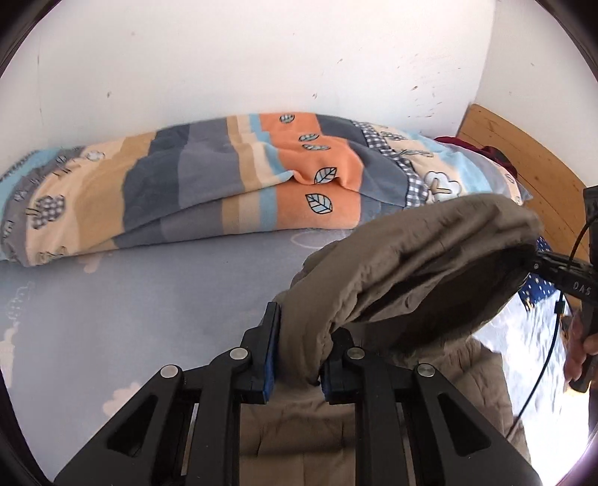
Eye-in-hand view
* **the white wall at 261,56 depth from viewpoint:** 509 mm
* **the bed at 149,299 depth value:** 299 mm
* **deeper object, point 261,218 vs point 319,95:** Point 319,95
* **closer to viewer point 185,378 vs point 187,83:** Point 185,378
